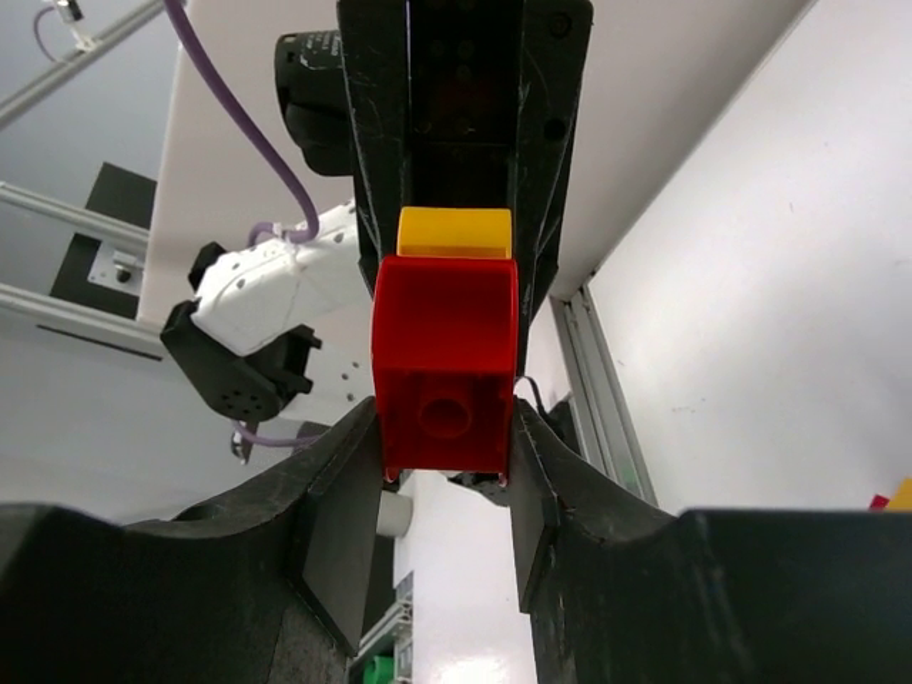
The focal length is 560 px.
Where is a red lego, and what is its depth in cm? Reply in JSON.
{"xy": [445, 334], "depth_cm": 12.4}
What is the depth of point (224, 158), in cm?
66.1
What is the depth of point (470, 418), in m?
0.13
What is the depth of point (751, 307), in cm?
48.7
